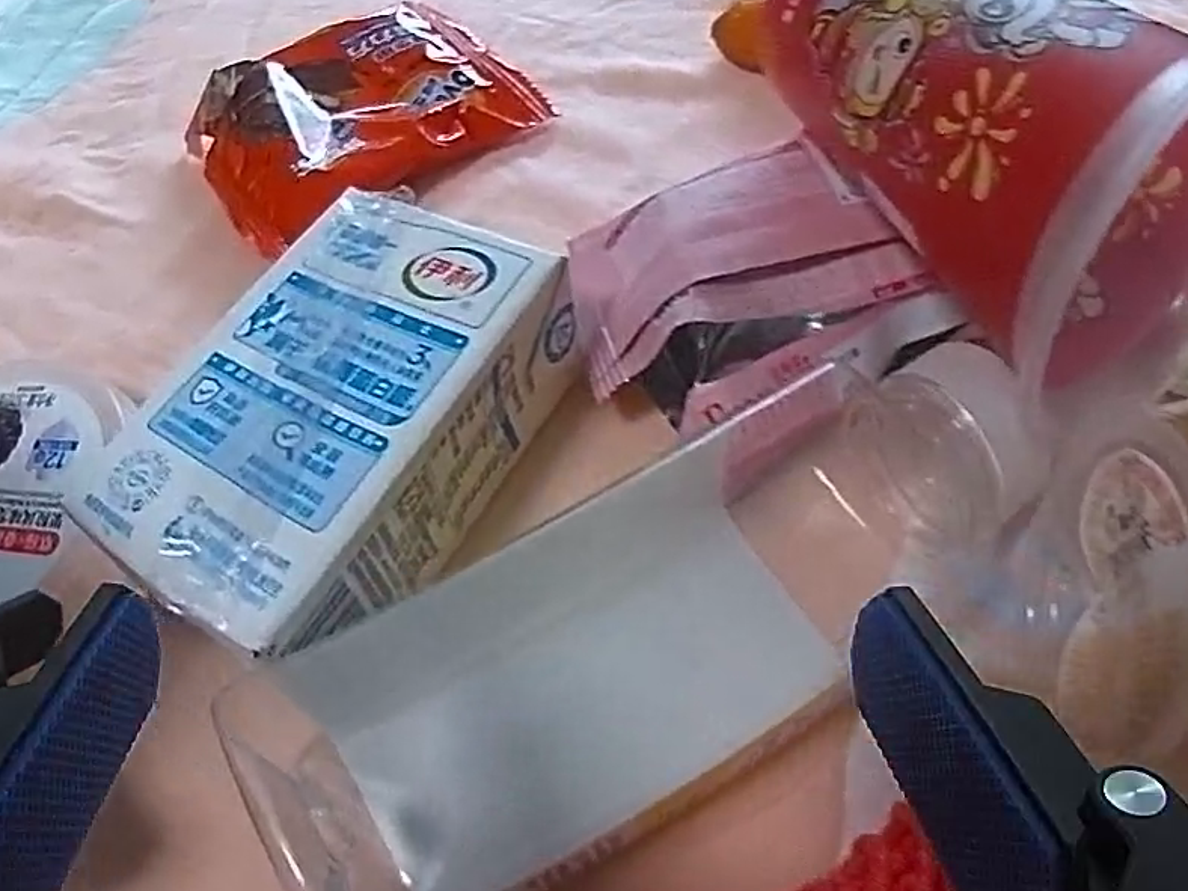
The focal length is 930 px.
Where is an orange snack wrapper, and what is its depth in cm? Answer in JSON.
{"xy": [364, 116], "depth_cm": 28.8}
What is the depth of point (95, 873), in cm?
16.2
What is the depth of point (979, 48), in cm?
15.0
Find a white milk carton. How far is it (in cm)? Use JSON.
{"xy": [349, 395], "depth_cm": 18.5}
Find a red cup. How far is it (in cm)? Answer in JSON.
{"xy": [1042, 154], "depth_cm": 13.3}
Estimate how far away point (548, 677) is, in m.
0.182
